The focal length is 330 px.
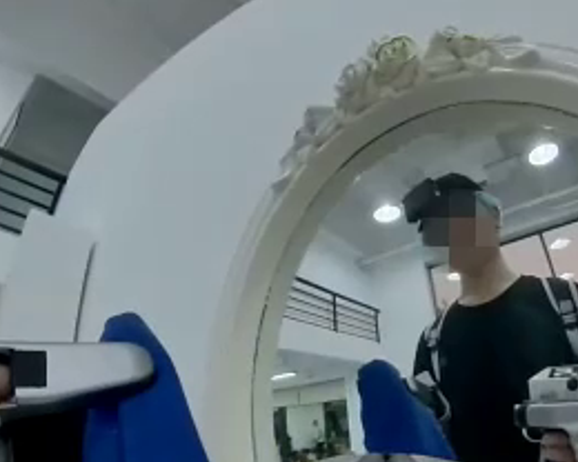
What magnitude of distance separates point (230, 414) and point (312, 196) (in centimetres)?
26.1

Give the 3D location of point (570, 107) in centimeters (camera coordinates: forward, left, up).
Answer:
(20.5, -21.5, 11.0)

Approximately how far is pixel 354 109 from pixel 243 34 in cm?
79.0

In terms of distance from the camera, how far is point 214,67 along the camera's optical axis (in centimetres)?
99.6

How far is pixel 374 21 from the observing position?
0.50 m

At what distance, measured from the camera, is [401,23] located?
45.0 centimetres

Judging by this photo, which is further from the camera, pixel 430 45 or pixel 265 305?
pixel 265 305

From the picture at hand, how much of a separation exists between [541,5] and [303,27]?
1.620 feet

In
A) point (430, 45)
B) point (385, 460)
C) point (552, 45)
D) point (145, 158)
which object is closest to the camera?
point (385, 460)

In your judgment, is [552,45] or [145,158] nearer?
[552,45]

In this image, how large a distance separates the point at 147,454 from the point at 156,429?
0.53 inches

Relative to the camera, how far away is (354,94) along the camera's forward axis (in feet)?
1.14

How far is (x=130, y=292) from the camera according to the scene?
0.77 metres

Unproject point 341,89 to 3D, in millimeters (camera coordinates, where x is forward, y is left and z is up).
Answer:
(358, -51, 154)

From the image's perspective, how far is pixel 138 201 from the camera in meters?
0.97

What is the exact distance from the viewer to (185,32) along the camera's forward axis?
4399 mm

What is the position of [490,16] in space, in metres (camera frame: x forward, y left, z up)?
(0.335, -0.224, 0.275)

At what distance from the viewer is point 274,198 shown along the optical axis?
0.39 metres

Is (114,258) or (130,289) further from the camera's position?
(114,258)

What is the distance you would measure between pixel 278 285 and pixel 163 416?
239mm

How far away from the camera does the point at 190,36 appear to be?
4.46 m

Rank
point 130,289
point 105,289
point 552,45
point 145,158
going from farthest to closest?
point 145,158 → point 105,289 → point 130,289 → point 552,45

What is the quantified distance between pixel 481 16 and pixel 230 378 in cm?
52.6
